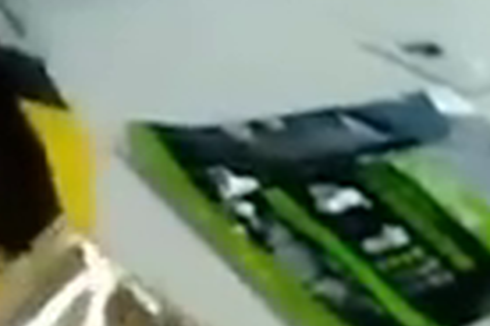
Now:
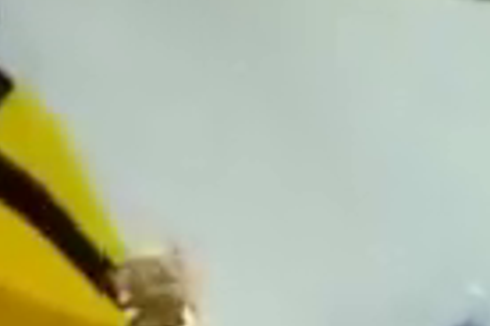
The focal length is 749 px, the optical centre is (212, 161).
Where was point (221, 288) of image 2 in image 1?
[305, 32]
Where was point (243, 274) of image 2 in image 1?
[310, 29]
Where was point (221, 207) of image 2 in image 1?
[288, 13]
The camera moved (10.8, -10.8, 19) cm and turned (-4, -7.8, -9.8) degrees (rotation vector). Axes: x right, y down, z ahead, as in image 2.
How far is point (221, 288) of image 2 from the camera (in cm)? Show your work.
Same point in image 1: (305, 32)
Lens distortion: small
Without the rotation = (305, 32) rotated by (4, 7.8, 9.8) degrees = (439, 1)
Disparity in y = 1 - 288 = -287 px
Pixels from centre = 1 - 161 = -160 px
Depth = (focal length * move down - pixels from centre * move ahead) / disparity = (749 * (-10.8) - (-160) * 19) / (-287) = (-8089.2 - (-3040)) / (-287) = -5049.2 / (-287) = 17.6 cm
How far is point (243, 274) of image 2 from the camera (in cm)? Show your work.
Same point in image 1: (310, 29)
Lens distortion: small
Without the rotation = (310, 29) rotated by (4, 7.8, 9.8) degrees = (445, -2)
Disparity in y = -2 - 274 = -276 px
Pixels from centre = -2 - 161 = -163 px
Depth = (focal length * move down - pixels from centre * move ahead) / disparity = (749 * (-10.8) - (-163) * 19) / (-276) = (-8089.2 - (-3097)) / (-276) = -4992.2 / (-276) = 18.1 cm
